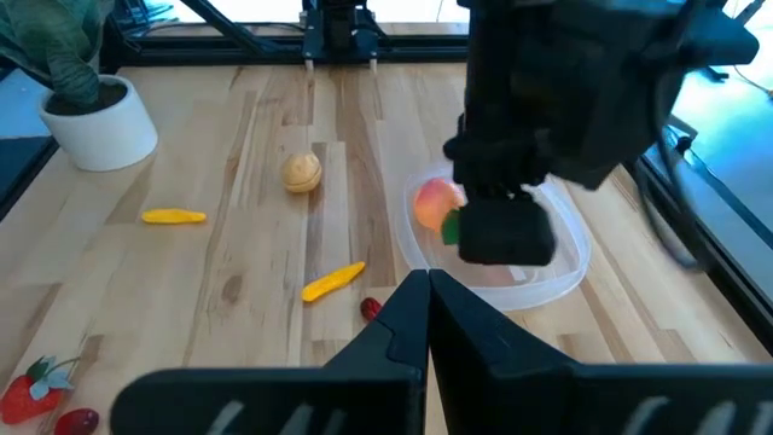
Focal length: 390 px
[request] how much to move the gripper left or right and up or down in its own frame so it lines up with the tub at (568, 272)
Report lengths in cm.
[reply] The sideways and vertical offset from the gripper's axis to the tub at (568, 272) is 16.2 cm to the right and 12.9 cm down.
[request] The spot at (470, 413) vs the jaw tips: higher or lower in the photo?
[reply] In the photo, the spot at (470, 413) appears lower than the jaw tips.
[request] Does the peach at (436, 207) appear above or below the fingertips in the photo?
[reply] The peach at (436, 207) appears above the fingertips in the photo.
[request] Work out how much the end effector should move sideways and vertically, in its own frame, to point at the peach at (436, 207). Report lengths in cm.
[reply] Go 3.4 cm to the right and 7.3 cm down.
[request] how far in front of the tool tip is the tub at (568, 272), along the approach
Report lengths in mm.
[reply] Approx. 249 mm.
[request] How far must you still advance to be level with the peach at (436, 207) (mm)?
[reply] 285 mm ahead.
